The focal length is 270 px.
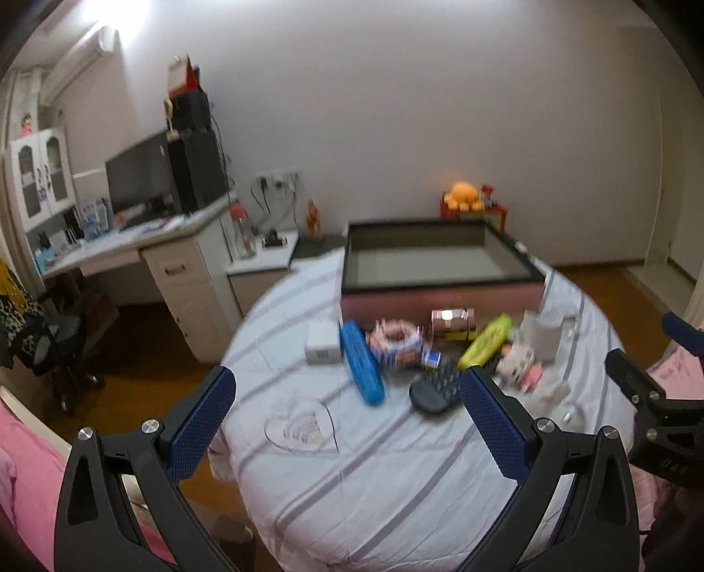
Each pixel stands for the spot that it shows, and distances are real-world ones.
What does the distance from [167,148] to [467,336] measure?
1.272 metres

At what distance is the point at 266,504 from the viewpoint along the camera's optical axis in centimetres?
16.1

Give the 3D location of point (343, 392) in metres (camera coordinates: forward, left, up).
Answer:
(0.258, 0.001, -0.103)

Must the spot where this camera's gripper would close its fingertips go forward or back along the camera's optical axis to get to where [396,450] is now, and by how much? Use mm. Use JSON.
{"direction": "forward", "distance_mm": 66}

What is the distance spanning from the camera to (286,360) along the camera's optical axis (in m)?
0.303

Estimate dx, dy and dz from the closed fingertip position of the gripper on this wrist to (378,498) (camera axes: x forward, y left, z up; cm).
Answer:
(3.0, -2.6, -12.4)

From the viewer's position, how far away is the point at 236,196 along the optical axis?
1.324 m

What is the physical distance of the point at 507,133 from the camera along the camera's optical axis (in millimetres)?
1161

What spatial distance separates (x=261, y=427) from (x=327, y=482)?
85 mm

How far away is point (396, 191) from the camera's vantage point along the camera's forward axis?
137.0 centimetres

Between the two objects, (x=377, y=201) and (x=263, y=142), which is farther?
(x=377, y=201)

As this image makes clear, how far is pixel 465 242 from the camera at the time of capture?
1.644 feet

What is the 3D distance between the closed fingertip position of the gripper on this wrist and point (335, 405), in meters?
0.138

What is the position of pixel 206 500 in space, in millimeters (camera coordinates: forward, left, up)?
(694, 529, -804)

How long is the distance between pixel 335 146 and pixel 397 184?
0.383 m

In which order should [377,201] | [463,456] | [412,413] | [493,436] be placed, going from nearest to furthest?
[493,436]
[463,456]
[412,413]
[377,201]

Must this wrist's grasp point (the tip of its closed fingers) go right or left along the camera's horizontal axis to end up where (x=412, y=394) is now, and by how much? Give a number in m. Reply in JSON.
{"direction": "right", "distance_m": 0.063}

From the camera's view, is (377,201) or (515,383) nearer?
(515,383)

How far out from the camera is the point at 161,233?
0.873 meters

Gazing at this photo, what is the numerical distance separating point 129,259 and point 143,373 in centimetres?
73.4

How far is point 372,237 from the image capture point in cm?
51.4

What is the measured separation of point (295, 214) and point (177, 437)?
1460mm

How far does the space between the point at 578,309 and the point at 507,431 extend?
15.38 inches

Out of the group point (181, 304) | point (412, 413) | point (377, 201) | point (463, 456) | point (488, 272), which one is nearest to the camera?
point (463, 456)

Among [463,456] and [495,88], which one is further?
[495,88]

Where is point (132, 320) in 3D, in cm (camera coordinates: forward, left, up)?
(169.6, 172.7, -25.2)

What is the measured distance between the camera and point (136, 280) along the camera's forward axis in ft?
5.375
